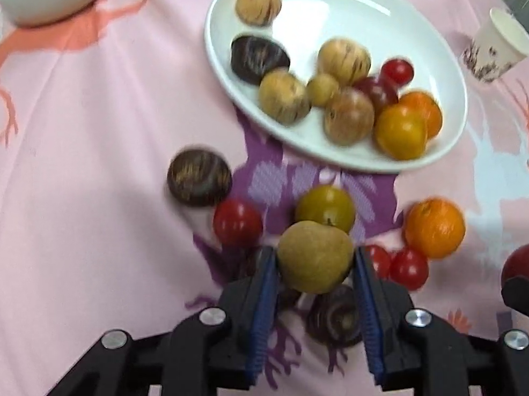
<question>Were the paper cup swapped with the green-yellow fruit located at column 315, row 255, would the paper cup move toward the right side of the frame?</question>
<answer>no</answer>
<question>Were the wrist camera rolled upside down about its lens axis, would the green-yellow fruit located at column 315, row 255 show up to the right or left of the orange located at column 434, row 229?</question>
<answer>right</answer>
<question>Would `dist(the green-yellow fruit located at column 315, row 255) < dist(the orange located at column 434, row 229)` evaluate to true, with dist measured from the camera?</question>
<answer>yes</answer>
